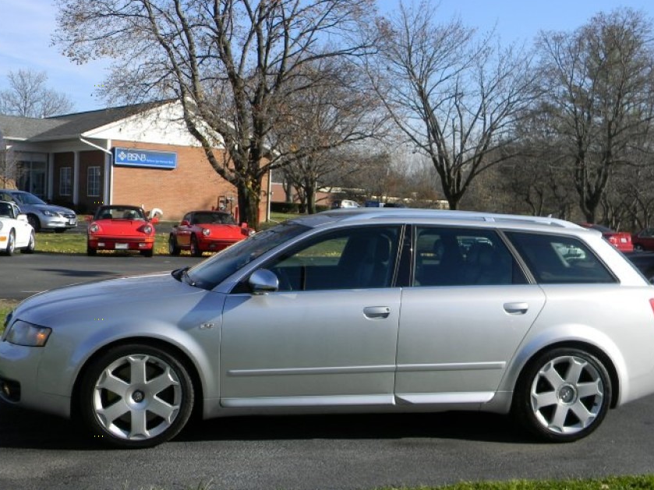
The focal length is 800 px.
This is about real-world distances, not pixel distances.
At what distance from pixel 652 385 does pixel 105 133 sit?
38981mm

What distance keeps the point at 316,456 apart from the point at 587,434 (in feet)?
6.32

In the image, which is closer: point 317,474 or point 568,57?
point 317,474

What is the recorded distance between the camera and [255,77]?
26.8 m

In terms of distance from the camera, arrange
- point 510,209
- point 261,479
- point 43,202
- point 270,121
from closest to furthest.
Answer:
point 261,479 → point 270,121 → point 43,202 → point 510,209

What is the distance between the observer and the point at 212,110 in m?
25.7

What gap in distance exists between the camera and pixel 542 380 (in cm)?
548

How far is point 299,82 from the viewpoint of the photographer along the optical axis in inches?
1088

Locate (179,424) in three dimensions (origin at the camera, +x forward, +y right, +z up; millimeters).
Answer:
(5073, -931, -1133)

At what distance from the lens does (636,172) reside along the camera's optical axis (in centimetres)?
5035

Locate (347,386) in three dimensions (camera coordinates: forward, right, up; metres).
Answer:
(5.24, 0.13, -0.92)

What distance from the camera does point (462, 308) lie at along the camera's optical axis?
17.6 ft

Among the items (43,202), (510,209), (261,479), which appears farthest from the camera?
(510,209)

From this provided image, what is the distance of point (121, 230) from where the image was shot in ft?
69.3

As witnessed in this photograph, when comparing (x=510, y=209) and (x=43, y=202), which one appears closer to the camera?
(x=43, y=202)

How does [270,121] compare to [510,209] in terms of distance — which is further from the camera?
[510,209]

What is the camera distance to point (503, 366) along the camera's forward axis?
17.7 ft

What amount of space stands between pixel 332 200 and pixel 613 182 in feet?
73.4

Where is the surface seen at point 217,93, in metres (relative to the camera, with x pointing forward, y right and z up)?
(26.40, -3.62, 5.02)

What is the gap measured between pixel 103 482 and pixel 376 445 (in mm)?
1775

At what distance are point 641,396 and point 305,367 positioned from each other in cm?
249

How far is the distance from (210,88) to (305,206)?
32888 millimetres

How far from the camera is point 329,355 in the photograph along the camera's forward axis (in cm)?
519
